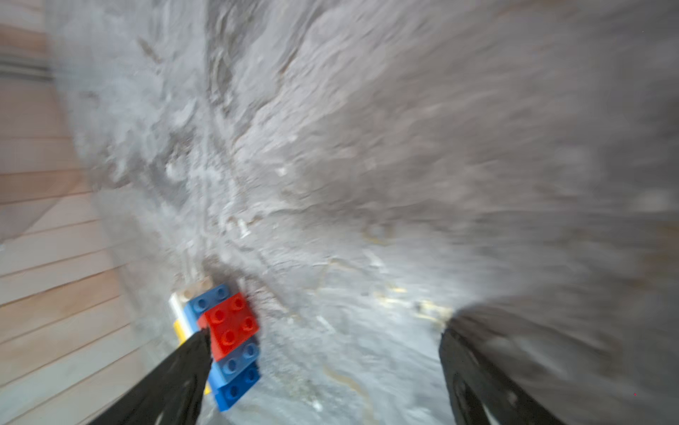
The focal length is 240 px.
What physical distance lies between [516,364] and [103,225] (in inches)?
27.71

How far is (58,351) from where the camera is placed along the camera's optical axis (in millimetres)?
503

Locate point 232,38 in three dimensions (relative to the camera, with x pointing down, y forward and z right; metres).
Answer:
(-0.095, 0.142, -0.056)

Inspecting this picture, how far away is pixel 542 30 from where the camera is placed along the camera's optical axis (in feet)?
0.215

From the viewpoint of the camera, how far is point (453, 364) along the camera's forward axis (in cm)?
8.5

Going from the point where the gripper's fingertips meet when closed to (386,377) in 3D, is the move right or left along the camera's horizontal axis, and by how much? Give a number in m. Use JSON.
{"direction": "right", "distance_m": 0.030}

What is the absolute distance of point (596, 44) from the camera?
6.0cm

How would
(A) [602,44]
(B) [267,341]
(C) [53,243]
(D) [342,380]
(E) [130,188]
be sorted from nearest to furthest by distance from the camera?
(A) [602,44]
(D) [342,380]
(B) [267,341]
(E) [130,188]
(C) [53,243]

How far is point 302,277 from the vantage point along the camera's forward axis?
147mm

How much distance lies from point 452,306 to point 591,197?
0.179 feet

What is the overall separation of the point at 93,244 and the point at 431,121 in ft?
2.526

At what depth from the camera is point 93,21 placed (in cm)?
28.5

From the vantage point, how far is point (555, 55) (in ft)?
0.213

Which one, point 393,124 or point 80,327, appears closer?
point 393,124

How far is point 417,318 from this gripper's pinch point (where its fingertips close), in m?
0.042

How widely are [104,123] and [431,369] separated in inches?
18.80

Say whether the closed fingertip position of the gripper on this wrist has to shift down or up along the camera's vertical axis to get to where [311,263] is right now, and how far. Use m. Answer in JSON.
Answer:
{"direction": "up", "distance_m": 0.021}

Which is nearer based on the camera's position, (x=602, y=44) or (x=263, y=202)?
(x=602, y=44)

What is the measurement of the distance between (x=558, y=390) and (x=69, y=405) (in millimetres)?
820

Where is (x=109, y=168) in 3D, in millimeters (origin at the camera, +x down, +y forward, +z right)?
(-62, 385, -352)

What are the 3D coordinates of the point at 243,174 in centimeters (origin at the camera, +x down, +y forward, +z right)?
(-2.2, 16.3, -5.7)

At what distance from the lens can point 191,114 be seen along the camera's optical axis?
0.621 ft

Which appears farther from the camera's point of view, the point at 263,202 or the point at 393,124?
the point at 263,202

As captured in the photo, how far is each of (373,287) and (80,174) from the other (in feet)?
2.485

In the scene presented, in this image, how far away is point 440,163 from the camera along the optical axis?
8.8cm

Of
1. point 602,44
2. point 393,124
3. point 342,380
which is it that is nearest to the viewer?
point 602,44

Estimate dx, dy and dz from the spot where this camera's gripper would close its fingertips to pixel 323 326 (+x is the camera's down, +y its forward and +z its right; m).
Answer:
(0.015, 0.049, -0.002)
